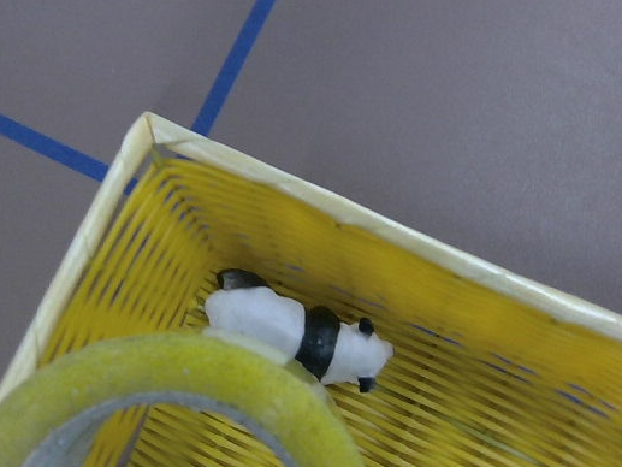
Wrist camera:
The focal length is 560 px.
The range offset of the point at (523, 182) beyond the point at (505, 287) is 8.6 cm.
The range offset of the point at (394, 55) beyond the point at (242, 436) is 4.9 cm.
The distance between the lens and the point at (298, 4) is 31.7 cm.
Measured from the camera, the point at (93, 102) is 30.5 cm away.
